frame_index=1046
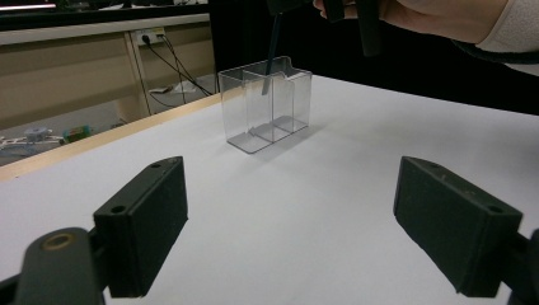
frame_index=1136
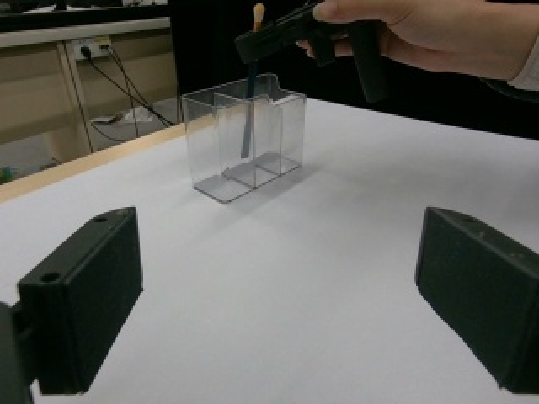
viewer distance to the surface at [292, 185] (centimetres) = 40.6
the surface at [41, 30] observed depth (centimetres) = 119.7
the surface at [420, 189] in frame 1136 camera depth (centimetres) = 40.0
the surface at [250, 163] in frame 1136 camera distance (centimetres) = 37.3
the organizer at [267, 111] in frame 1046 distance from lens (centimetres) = 36.0
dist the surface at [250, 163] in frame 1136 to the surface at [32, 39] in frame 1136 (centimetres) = 126.5
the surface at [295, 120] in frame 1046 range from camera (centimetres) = 41.5
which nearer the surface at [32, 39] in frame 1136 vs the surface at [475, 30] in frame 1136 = surface at [475, 30] in frame 1136
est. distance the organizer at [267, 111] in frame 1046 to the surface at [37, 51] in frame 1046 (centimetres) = 144.5
